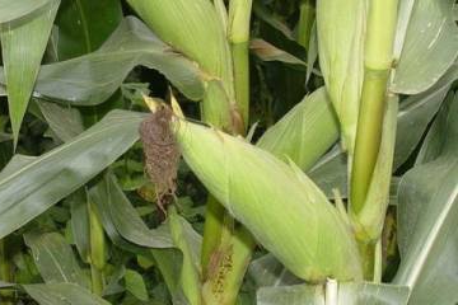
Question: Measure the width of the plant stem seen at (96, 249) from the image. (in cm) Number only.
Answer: 1.9

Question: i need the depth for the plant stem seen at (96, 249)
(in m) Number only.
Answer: 2.217

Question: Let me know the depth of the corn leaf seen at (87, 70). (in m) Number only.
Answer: 1.802

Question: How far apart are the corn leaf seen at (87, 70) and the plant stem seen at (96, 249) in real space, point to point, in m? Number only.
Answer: 0.465

